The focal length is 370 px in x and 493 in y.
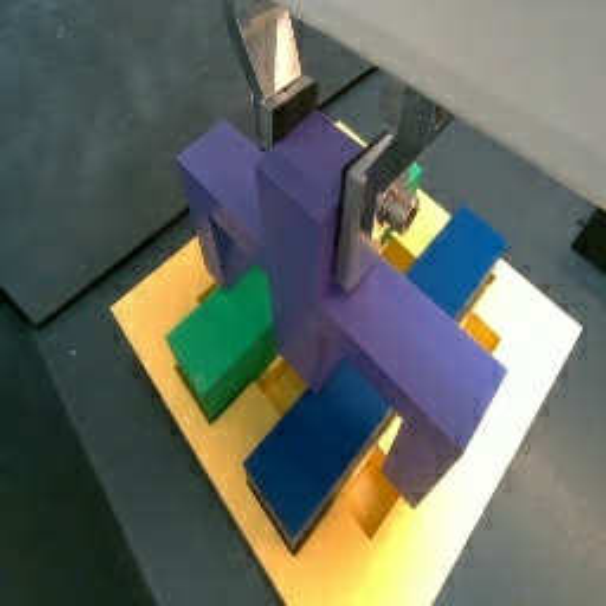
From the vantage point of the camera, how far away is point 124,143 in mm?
326

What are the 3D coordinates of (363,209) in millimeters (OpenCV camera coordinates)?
(20, -22, 112)

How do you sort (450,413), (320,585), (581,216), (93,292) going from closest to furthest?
(450,413) < (320,585) < (93,292) < (581,216)

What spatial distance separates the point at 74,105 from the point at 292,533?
1.001 ft

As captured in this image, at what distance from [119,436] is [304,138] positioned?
0.738ft

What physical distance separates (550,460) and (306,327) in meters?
0.224

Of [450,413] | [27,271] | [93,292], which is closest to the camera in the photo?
[450,413]

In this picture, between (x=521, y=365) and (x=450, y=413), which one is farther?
(x=521, y=365)

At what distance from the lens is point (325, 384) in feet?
0.657

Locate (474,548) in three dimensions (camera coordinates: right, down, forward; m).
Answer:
(0.118, 0.120, 0.242)

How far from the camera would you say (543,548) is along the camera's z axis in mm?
242

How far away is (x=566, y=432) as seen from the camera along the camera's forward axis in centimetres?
27.5

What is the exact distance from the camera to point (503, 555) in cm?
24.0

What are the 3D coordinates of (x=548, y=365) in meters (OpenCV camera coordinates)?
(0.164, 0.029, 0.239)

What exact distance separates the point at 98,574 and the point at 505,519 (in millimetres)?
256

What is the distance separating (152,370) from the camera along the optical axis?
23.5 centimetres

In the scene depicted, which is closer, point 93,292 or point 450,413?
point 450,413

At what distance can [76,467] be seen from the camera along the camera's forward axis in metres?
0.246

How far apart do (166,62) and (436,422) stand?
0.337 metres

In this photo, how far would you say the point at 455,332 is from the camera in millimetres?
135

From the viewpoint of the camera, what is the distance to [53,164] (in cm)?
30.0

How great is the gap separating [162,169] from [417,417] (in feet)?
0.986
